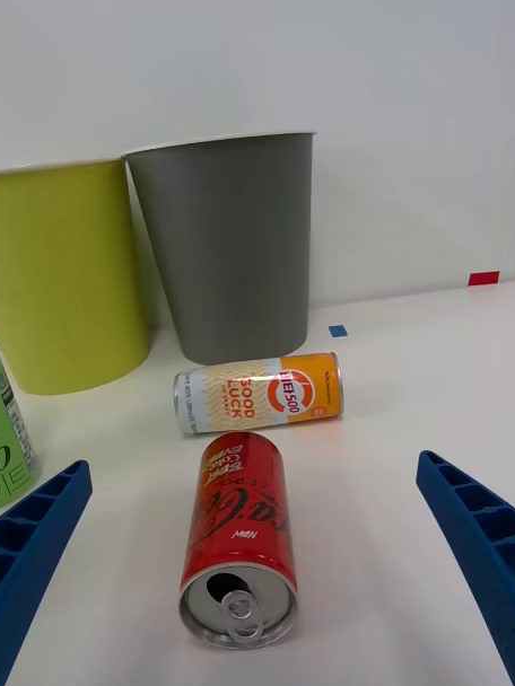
**Question:** How far is the surface at (190, 413) beyond the red can at pixel (237, 536) as seen from the camera? Answer in a sentence.
**Answer:** Taking the red can at pixel (237, 536) as the reference, the surface at (190, 413) is farther away by 6.0 inches.

**Question:** What's the distance from my viewpoint to the surface at (415, 555)? Answer in a sentence.
**Answer:** From the lens, the surface at (415, 555) is about 9.3 inches away.

**Question:** Which would the camera see as farther away: the green bottle at pixel (2, 434) or the light green bin at pixel (63, 278)? Answer in a sentence.
**Answer:** Of the green bottle at pixel (2, 434) and the light green bin at pixel (63, 278), the one farther from the camera is the light green bin.

**Question:** Depth reading at the gray bin at pixel (226, 260)? Answer in a sentence.
**Answer:** The gray bin at pixel (226, 260) sits 17.2 inches from the camera.

**Question:** How far from the camera would you say the surface at (508, 199) is? Answer in a sentence.
**Answer:** The distance between the lens and the surface at (508, 199) is 23.6 inches.

